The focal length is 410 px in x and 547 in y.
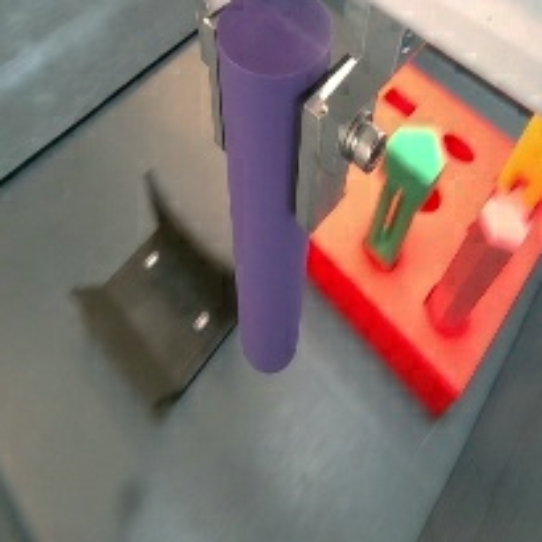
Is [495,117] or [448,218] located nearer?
[448,218]

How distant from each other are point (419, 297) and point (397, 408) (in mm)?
79

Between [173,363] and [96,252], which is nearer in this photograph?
[173,363]

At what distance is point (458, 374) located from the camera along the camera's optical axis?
1.139 feet

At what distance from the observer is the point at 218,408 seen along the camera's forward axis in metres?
0.377

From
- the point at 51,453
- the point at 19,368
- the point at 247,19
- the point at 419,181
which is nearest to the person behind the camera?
the point at 247,19

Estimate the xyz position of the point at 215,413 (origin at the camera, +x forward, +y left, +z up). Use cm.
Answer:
(37.5, 5.0, -9.6)

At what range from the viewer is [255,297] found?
17.7 cm

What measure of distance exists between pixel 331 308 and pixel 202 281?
131mm

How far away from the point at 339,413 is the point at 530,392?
0.161 m

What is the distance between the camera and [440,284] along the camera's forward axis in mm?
346

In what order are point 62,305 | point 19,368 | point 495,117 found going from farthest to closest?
point 495,117 > point 62,305 > point 19,368

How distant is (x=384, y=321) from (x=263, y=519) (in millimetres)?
162

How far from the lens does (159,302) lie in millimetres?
407

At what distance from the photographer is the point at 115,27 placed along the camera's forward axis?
516mm

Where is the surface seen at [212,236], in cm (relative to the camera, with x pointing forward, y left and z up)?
(44.7, 6.3, 2.8)

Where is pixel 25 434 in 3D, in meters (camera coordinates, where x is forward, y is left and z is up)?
(0.360, 0.217, -0.109)

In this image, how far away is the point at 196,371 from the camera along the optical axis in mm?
383

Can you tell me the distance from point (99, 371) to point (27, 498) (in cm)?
9.3

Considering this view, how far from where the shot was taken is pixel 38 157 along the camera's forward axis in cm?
48.1

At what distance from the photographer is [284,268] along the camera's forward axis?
0.164 meters

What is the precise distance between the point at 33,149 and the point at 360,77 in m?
0.483

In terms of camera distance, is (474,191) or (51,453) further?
(474,191)
